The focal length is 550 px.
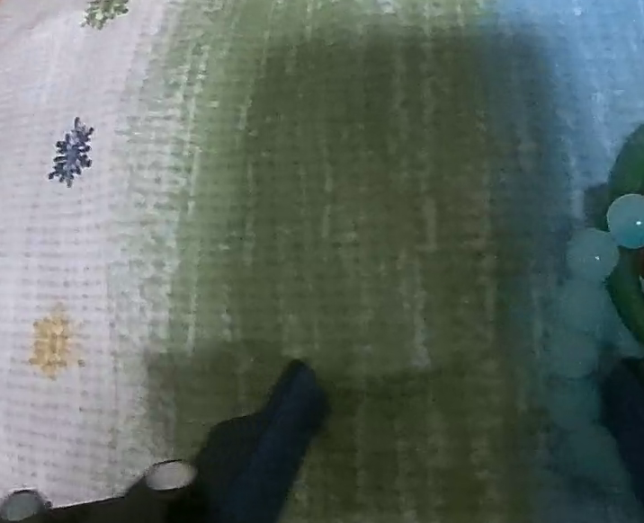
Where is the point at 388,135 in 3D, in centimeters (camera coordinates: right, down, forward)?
(1.6, -3.2, 13.7)

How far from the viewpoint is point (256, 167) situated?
14.5 cm

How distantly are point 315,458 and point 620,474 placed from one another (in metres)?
0.067

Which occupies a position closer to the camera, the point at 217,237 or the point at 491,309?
the point at 491,309

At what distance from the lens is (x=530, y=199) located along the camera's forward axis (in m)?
0.122

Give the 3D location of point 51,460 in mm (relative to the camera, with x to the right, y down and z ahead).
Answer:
(-81, 56, 140)

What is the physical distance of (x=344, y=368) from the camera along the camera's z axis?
0.123 meters

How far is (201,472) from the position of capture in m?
0.086

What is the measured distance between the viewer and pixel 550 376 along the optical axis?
0.360 ft

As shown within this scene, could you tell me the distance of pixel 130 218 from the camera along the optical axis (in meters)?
0.152

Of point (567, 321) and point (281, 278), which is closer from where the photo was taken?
point (567, 321)

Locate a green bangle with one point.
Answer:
[641, 313]

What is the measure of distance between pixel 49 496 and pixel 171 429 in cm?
5.1

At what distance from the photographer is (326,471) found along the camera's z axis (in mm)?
117

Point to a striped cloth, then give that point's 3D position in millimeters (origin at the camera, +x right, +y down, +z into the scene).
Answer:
(362, 3), at (9, -76, 152)

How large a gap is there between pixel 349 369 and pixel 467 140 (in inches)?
2.45

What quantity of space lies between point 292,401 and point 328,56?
95mm

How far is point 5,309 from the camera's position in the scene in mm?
160

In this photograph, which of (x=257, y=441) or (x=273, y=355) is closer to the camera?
(x=257, y=441)
